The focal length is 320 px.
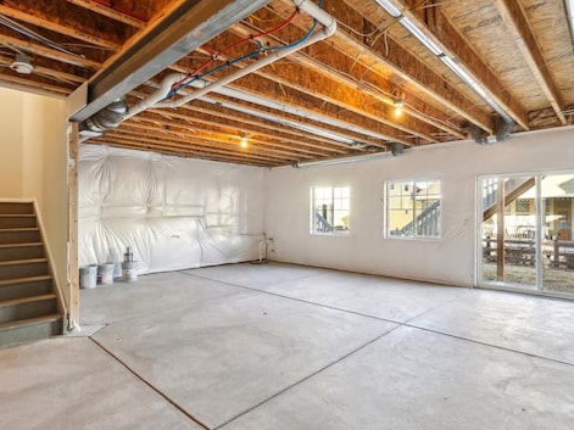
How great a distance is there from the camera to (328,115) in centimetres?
395

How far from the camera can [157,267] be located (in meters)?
6.89

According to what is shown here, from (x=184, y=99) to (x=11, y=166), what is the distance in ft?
14.0

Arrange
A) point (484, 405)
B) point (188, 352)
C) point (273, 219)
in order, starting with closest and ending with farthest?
1. point (484, 405)
2. point (188, 352)
3. point (273, 219)

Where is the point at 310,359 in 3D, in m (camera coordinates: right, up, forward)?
(0.21, -1.23, 2.71)

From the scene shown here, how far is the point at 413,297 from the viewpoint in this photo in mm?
4487

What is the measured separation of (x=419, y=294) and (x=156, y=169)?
18.2 feet

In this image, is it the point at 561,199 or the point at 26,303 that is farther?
the point at 561,199

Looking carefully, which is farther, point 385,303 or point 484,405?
point 385,303

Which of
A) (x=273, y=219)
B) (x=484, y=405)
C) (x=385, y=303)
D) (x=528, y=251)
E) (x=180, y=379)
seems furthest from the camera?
(x=273, y=219)

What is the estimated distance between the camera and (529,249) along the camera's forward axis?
5735 mm

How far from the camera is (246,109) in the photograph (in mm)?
3788

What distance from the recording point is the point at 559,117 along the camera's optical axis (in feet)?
12.5

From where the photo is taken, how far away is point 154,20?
2.16m

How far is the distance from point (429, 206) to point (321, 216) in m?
2.66

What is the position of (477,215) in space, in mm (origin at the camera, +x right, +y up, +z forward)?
(3104, 1, 4922)

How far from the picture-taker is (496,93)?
321 centimetres

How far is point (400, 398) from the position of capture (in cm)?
209

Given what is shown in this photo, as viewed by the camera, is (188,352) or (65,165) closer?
(188,352)

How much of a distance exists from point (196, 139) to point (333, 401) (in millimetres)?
4550

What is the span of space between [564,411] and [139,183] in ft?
22.6

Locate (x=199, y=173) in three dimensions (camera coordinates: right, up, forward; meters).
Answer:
(-1.91, 0.93, 7.45)

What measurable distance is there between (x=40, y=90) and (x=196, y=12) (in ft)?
8.34
